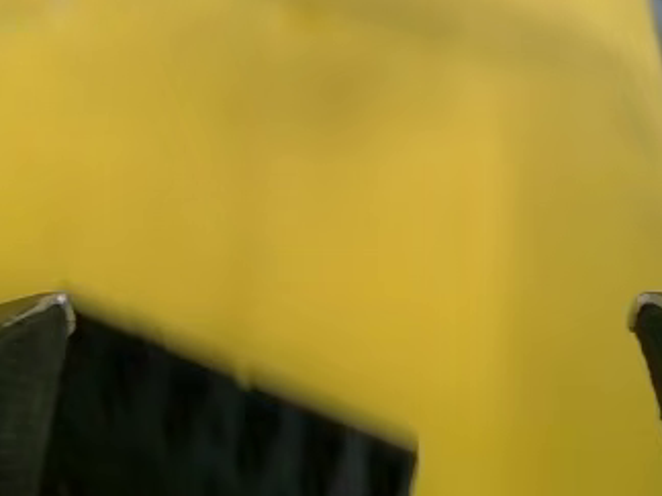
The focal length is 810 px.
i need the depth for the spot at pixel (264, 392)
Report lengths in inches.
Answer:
The depth is 7.2 inches.
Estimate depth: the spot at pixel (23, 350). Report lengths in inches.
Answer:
About 3.2 inches from the camera.
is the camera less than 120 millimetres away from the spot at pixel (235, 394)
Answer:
No.
